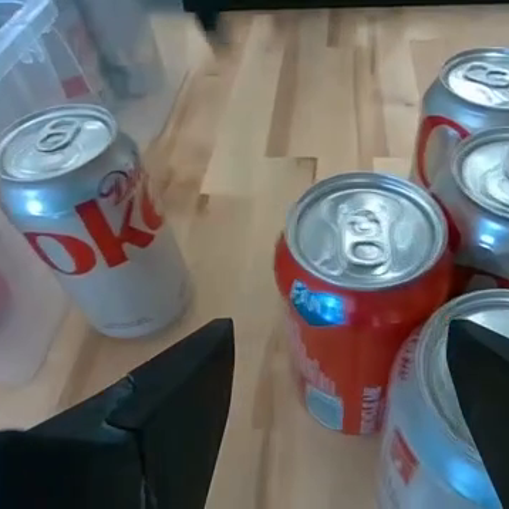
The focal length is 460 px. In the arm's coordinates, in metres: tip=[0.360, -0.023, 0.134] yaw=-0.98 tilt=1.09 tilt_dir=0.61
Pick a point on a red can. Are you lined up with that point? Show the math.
Red can: pixel (367, 287)
Spot straight below the gripper: (336, 498)
Error right in the image ~ 0.010 m
Error up in the image ~ 0.031 m
Image right, in the arm's axes = (cos(yaw), sin(yaw)) = (cos(-0.98), sin(-0.98)) = (0.557, -0.830)
Image up, in the arm's axes = (-sin(yaw), cos(yaw)) = (0.830, 0.557)
Move = error right * image right + error up * image up = 0.010 * (0.557, -0.830) + 0.031 * (0.830, 0.557) = (0.031, 0.009) m
Target = tip + move = (0.360, -0.023) + (0.031, 0.009) = (0.391, -0.014) m
Distance to move = sqrt(0.031**2 + 0.009**2) = 0.032 m
Lined up (within 0.02 m)? 0.032 >= 0.02, so no
